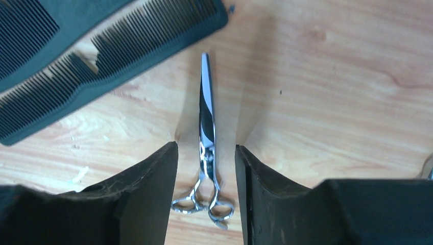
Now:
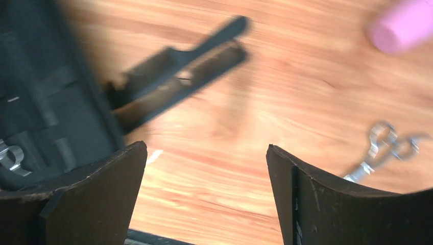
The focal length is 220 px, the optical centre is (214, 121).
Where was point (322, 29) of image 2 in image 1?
out of view
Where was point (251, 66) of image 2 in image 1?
[235, 37]
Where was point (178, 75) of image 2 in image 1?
[77, 52]
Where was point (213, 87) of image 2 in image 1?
[155, 78]
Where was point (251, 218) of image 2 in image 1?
[228, 234]
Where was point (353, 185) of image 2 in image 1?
on the gripper
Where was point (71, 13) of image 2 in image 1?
out of view
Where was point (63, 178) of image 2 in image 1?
on the gripper
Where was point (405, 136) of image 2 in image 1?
out of view
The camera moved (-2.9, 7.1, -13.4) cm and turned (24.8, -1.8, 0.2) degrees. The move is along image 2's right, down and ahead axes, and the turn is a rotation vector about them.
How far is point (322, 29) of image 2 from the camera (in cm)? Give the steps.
Same point in image 1: out of view, so can't triangulate
Estimated depth ≈ 24.0 cm
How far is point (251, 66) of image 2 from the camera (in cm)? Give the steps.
Same point in image 1: (235, 37)
Lens distortion: small
Corrected for the turn = (235, 37) rotated by (-24.8, 1.8, -0.2) degrees = (240, 136)
Parallax in y = 136 - 66 = 70 px
Pixels from centre = 136 - 121 = 15 px
Depth = (focal length · move down - pixels from centre · move ahead) / parallax = (220 · 7.1 - 15 · (-13.4)) / 70 = (1562 - (-201)) / 70 = 1763 / 70 = 25.2 cm
